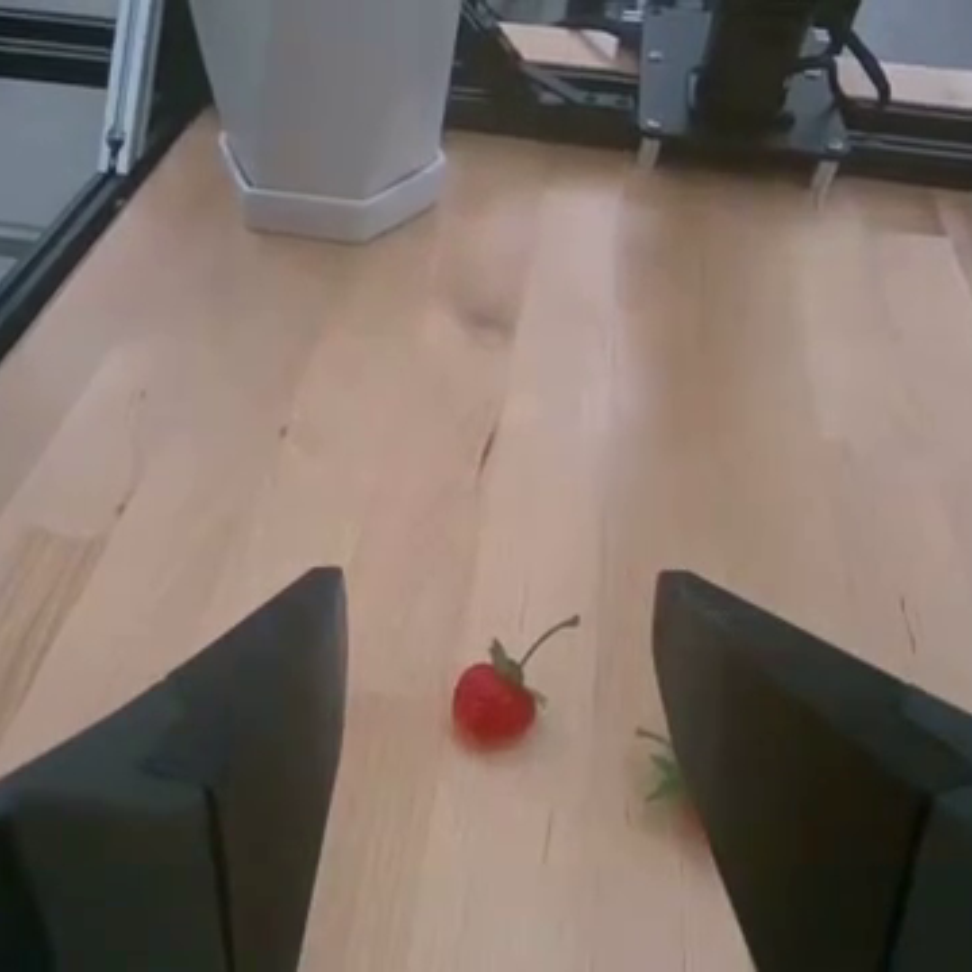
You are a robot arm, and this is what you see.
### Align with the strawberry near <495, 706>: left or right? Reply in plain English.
The strawberry near <495, 706> lies to the gripper's right.

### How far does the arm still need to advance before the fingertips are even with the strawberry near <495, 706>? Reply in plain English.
The axial distance from the jaws to the strawberry near <495, 706> is 14.1 cm.

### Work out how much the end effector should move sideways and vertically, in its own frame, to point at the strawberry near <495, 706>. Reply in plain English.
The in-plane displacement from the gripper axis to the strawberry near <495, 706> amounts to 1.7 cm to the right and 10.9 cm down.

